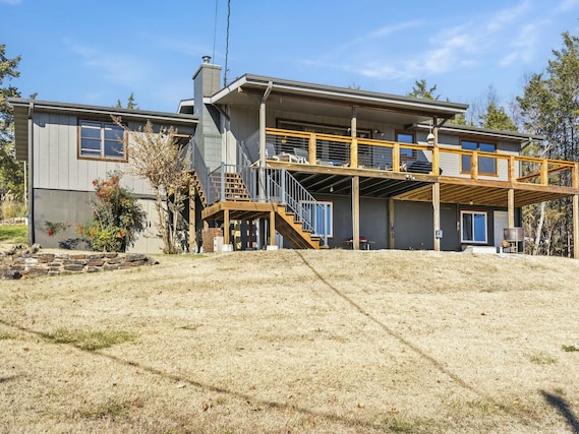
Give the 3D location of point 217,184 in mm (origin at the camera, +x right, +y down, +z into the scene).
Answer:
(-2017, -910, 17837)

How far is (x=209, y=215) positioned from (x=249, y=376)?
33.1 ft

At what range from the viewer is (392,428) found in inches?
246

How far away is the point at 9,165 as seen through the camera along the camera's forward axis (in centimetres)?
3356

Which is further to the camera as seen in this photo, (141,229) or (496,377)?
(141,229)

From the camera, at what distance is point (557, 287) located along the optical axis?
14352 mm

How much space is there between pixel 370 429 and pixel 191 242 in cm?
1397

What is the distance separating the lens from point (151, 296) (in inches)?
459

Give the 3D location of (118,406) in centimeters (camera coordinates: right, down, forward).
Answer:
(-170, 188, 636)

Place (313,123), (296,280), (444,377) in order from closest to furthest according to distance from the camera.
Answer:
(444,377) → (296,280) → (313,123)

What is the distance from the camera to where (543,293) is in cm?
1357

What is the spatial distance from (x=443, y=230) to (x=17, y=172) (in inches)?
972

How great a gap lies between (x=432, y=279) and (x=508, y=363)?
5153mm

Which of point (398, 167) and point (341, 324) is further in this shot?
point (398, 167)

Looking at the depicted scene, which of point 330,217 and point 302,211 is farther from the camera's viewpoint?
point 330,217

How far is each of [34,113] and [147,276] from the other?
26.1 ft

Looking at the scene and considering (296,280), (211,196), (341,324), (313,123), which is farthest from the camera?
(313,123)

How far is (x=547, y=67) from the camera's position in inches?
1394

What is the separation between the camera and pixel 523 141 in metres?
24.9

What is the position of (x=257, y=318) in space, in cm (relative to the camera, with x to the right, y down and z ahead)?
(-51, 166, 1039)

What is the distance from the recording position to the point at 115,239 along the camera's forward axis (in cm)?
1836

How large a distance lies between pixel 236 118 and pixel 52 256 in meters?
7.73

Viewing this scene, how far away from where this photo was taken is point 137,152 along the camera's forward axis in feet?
62.2
